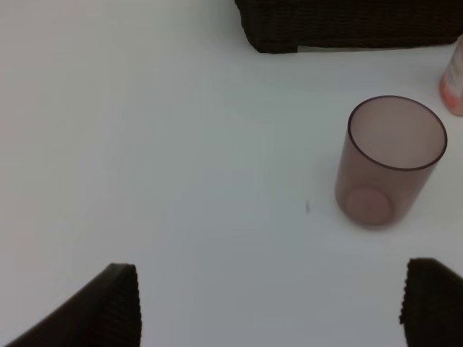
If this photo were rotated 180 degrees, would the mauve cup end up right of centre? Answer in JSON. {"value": "no"}
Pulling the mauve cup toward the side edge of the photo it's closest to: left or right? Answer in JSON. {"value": "right"}
